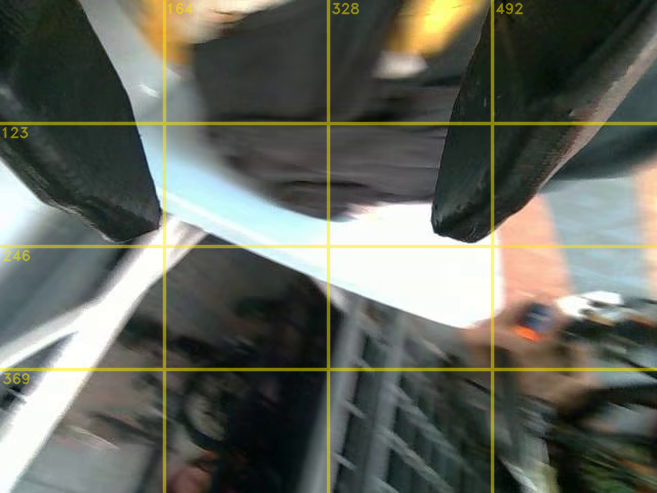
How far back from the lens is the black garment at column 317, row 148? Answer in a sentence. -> The camera's distance to the black garment at column 317, row 148 comes out to 268 millimetres.
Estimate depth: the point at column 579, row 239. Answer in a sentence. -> The picture puts the point at column 579, row 239 at a depth of 1029 millimetres.
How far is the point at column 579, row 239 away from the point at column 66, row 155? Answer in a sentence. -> Taking depth into account, the point at column 579, row 239 and the point at column 66, row 155 are 1171 millimetres apart.
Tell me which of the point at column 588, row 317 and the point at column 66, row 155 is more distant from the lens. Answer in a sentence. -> Of the point at column 588, row 317 and the point at column 66, row 155, the one sitting further away is the point at column 588, row 317.
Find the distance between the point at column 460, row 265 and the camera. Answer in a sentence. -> The camera sees the point at column 460, row 265 at a depth of 390 millimetres.
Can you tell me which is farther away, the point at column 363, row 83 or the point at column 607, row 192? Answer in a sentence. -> Out of the point at column 363, row 83 and the point at column 607, row 192, the one further from the camera is the point at column 607, row 192.
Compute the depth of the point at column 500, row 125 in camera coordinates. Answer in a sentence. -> From the lens, the point at column 500, row 125 is about 65 millimetres away.
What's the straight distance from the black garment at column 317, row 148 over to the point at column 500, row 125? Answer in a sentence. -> Taking depth into account, the black garment at column 317, row 148 and the point at column 500, row 125 are 211 millimetres apart.
